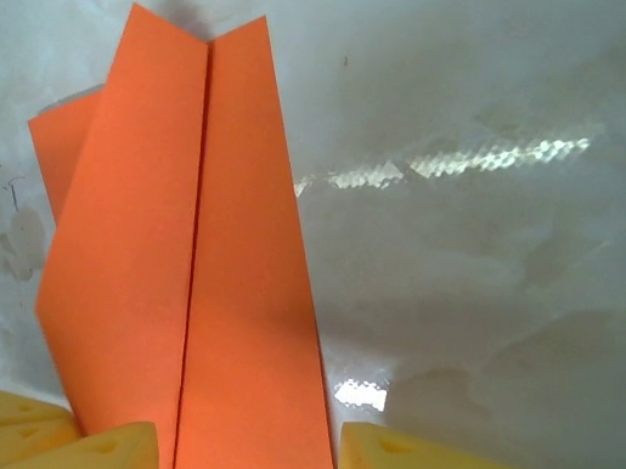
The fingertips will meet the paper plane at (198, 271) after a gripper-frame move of 12 millimeters to the left, 20 millimeters up and 36 millimeters forward.
